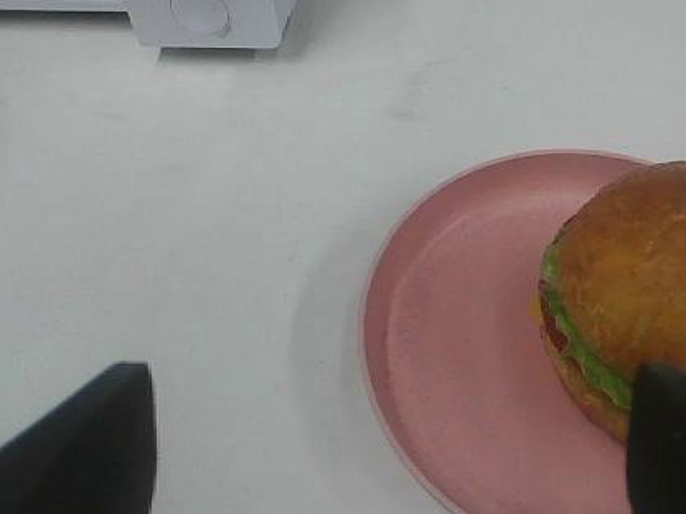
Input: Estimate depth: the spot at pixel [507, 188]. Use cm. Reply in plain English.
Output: Its depth is about 44.3cm.
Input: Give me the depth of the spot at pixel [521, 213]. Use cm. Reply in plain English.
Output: 44.4cm, roughly.
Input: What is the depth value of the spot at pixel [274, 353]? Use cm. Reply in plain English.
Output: 41.3cm or so.
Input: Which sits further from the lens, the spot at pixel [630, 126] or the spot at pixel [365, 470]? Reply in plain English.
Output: The spot at pixel [630, 126], by depth.
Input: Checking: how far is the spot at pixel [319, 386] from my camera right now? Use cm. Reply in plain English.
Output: The camera is 40.0cm from the spot at pixel [319, 386].
